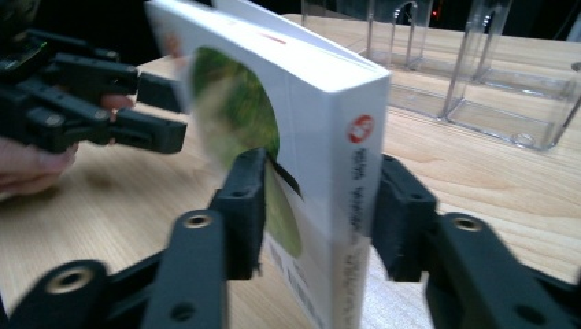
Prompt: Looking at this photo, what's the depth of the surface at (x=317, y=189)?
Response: 0.079 m

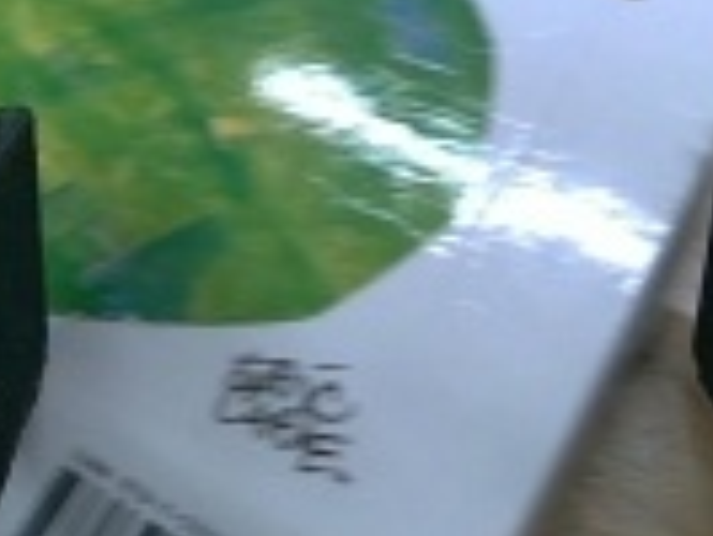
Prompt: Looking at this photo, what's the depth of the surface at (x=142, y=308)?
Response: 0.097 m

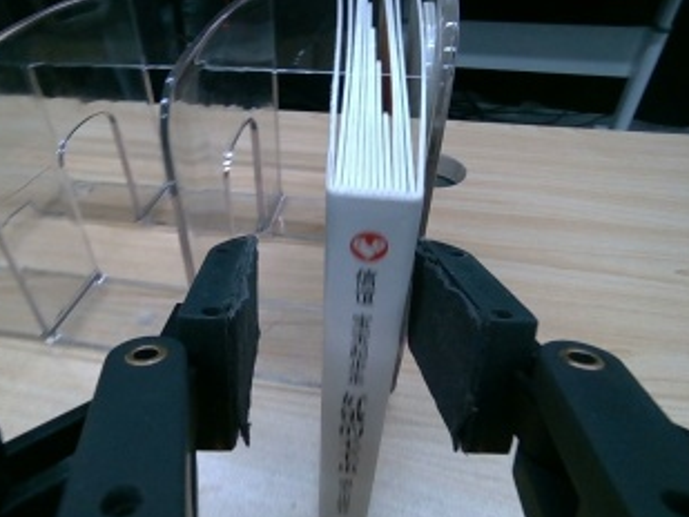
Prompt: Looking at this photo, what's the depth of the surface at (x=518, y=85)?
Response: 1.912 m

